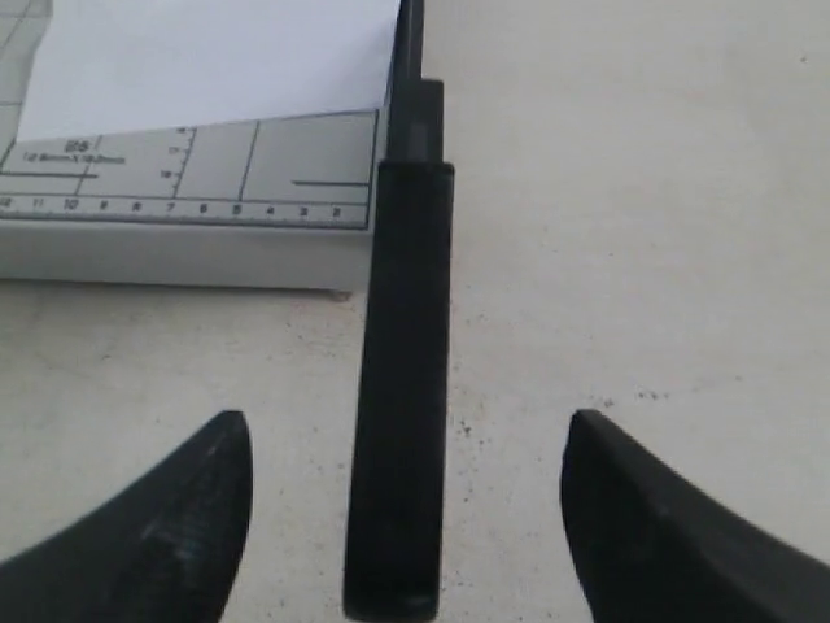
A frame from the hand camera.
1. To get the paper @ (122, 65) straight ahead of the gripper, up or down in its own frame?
up
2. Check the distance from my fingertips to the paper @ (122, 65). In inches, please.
7.5 inches
